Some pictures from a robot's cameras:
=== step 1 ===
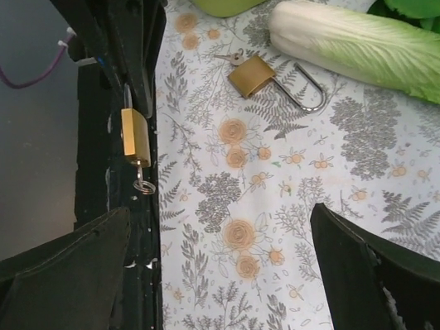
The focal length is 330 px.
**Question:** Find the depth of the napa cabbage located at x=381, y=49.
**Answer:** roughly 0.384 m

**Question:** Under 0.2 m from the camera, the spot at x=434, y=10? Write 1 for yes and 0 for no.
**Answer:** 0

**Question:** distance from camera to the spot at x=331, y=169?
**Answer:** roughly 0.426 m

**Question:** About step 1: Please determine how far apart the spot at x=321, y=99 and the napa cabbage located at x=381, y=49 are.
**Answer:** roughly 0.099 m

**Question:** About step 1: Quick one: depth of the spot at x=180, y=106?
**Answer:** roughly 0.498 m

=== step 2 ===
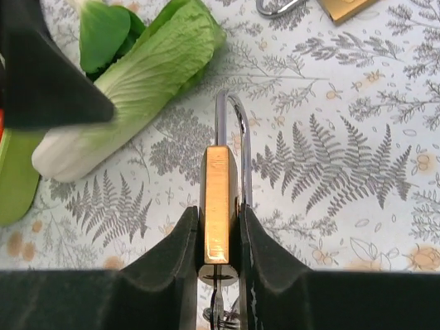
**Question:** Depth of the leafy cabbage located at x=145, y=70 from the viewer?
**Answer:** roughly 0.364 m

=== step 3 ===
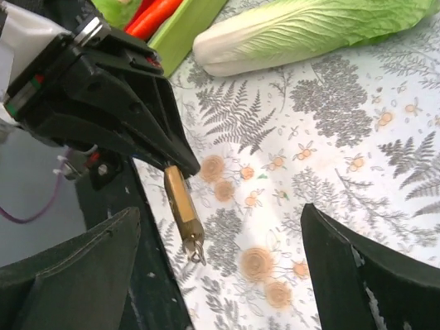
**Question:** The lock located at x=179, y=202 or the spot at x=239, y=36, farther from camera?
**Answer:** the spot at x=239, y=36

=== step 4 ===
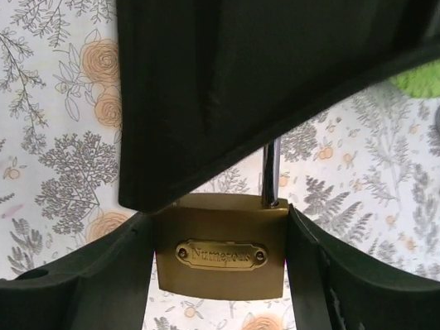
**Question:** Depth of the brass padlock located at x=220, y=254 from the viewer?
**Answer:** roughly 0.131 m

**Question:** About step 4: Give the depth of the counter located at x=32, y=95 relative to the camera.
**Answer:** roughly 0.260 m

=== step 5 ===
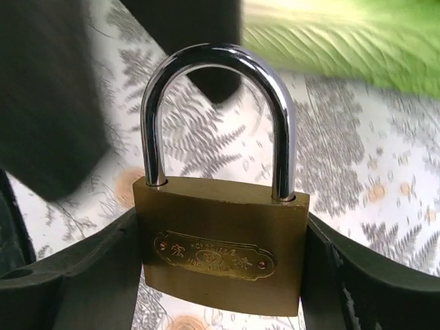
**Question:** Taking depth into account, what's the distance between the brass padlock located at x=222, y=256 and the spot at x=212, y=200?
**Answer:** roughly 0.023 m

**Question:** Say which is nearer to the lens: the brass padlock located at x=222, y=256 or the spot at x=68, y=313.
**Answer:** the spot at x=68, y=313

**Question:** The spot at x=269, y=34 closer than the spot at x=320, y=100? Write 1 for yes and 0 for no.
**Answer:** 1

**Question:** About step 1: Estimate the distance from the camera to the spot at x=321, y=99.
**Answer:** roughly 0.457 m

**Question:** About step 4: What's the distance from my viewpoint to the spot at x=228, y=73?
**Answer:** roughly 0.073 m

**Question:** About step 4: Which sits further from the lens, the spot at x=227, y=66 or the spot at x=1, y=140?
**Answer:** the spot at x=1, y=140

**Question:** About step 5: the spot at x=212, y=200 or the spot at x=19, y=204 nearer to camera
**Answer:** the spot at x=212, y=200

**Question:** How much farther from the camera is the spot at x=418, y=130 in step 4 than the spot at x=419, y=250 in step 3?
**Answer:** 0.069 m

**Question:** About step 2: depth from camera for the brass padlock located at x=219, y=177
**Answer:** roughly 0.119 m

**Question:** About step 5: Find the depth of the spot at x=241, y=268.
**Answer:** roughly 0.119 m

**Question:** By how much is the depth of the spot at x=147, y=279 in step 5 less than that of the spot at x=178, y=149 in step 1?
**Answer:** 0.344 m

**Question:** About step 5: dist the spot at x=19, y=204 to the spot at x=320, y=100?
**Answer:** roughly 0.307 m

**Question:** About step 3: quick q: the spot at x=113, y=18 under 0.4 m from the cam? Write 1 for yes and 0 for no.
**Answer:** 0

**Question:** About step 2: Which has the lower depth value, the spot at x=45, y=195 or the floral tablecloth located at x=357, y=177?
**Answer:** the floral tablecloth located at x=357, y=177

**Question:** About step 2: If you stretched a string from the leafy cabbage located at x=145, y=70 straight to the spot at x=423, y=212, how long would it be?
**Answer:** roughly 0.308 m

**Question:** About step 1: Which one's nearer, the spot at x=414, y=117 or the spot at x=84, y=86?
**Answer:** the spot at x=414, y=117

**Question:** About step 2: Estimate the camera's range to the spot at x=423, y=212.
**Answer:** roughly 0.268 m

